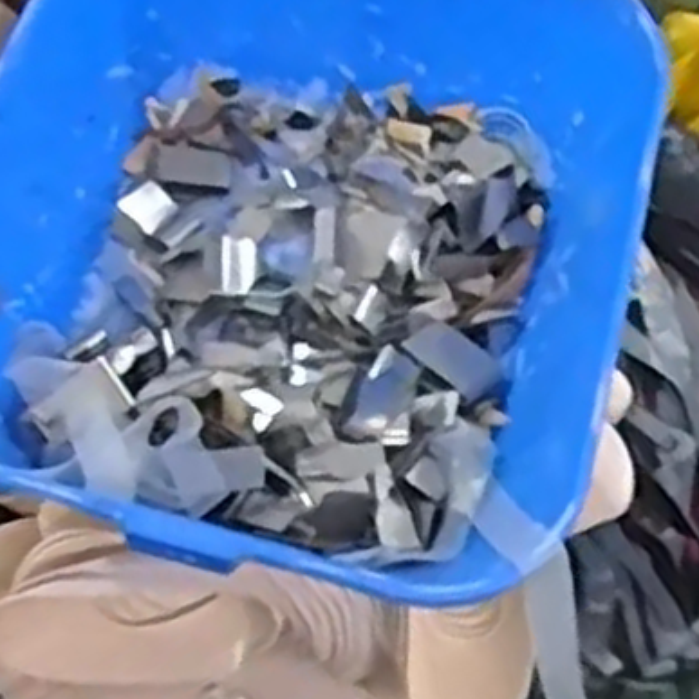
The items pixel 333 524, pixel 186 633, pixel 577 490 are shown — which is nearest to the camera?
pixel 577 490

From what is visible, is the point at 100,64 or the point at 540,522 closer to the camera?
the point at 540,522

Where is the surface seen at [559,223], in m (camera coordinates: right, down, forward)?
(0.176, -0.105, 1.069)

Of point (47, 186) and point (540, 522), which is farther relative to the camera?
point (47, 186)

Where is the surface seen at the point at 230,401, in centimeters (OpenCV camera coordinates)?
(-9.3, 4.2, 98.3)

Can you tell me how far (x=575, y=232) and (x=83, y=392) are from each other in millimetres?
417

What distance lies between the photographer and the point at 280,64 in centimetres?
116.8

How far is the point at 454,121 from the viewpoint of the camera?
115.3cm

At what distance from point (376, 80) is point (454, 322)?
0.814 feet

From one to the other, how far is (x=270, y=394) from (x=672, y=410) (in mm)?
662

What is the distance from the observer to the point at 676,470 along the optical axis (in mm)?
1497

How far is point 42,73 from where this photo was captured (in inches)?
41.25

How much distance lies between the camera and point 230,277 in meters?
1.047

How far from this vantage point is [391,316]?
105.7 cm

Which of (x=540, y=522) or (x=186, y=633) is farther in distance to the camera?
(x=186, y=633)

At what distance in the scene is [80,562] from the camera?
1.007 metres

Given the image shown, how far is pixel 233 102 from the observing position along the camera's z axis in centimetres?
117.5

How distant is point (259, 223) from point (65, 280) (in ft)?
0.558

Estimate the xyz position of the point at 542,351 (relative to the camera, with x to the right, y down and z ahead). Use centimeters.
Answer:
(15.8, 0.2, 102.6)

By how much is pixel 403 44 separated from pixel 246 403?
1.207ft

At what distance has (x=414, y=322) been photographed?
105.0 centimetres

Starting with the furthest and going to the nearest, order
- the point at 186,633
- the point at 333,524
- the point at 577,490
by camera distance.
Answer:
the point at 186,633
the point at 333,524
the point at 577,490

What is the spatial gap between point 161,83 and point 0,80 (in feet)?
0.610
